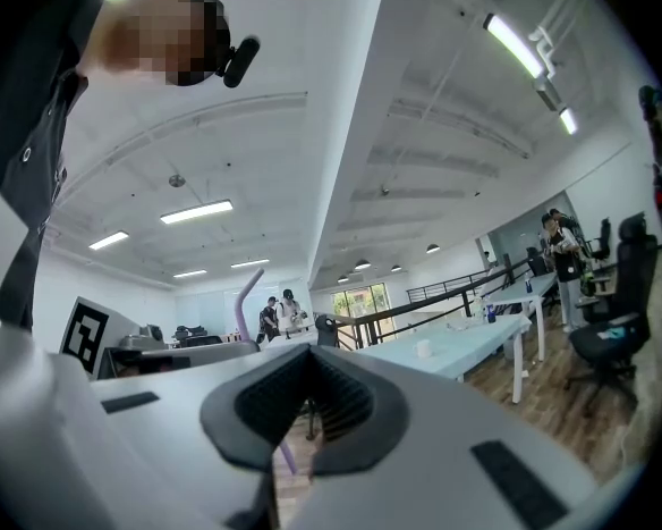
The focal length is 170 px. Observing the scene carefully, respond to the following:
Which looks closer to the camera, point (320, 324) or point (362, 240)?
point (320, 324)

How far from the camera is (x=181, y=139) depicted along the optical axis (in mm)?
1522

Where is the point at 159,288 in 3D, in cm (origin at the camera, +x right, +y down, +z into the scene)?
(-600.5, 85.8, 433.6)

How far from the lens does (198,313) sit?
4.84 metres

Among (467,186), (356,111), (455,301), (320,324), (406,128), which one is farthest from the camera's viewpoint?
(455,301)

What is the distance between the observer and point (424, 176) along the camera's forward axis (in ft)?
12.73

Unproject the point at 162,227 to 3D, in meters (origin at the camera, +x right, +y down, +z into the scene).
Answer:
(-4.093, -0.931, 3.030)

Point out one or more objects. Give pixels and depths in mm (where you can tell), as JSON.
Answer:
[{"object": "straw", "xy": [242, 293]}, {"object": "cup", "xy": [423, 348], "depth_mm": 897}]

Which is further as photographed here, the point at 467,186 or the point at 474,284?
the point at 467,186

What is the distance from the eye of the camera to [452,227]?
19.698ft

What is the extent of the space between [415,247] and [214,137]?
8.43 m

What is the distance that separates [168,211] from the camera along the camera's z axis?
2.67 meters

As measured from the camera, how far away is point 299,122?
6.503ft

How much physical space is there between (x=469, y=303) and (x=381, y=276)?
6186mm

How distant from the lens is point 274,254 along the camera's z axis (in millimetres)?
6195

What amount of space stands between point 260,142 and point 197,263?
516.3cm

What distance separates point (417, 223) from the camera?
20.702 ft

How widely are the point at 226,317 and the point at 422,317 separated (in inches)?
345.74
